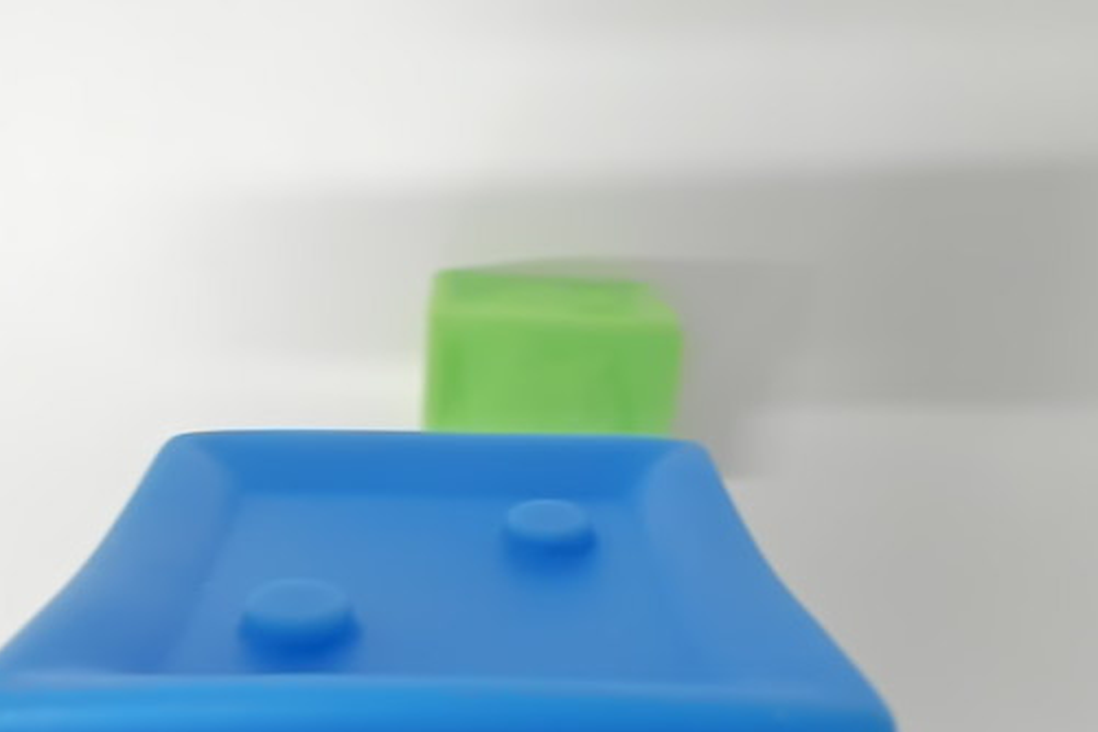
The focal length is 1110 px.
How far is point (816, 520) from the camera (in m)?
0.29
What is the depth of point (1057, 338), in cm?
27.9
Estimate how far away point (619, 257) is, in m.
0.27
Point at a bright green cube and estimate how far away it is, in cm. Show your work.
Pixel: (533, 353)
Opposite edges: (428, 348), (677, 360)
Span in the image = sqrt((677 - 428)**2 + (360 - 348)**2) = 249 px
Physical span ~ 5.2 cm
Distance = focal length * physical span / span in the image = 1110 * 5.2 / 249 = 23.2 cm
